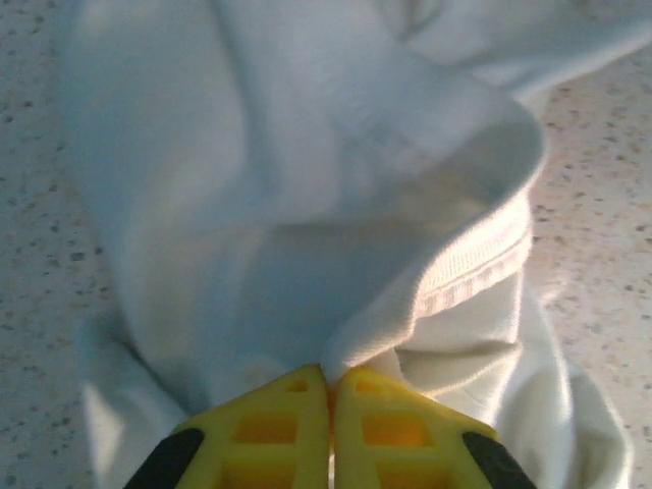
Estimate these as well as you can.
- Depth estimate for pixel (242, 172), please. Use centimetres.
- Roughly 11.4 centimetres from the viewpoint.
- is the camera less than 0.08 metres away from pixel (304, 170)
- no
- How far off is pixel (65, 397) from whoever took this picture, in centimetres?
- 13.9 centimetres.
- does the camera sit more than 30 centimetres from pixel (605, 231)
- no
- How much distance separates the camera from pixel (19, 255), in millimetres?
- Its depth is about 138 millimetres.
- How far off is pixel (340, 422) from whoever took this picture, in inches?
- Estimated at 2.6 inches.
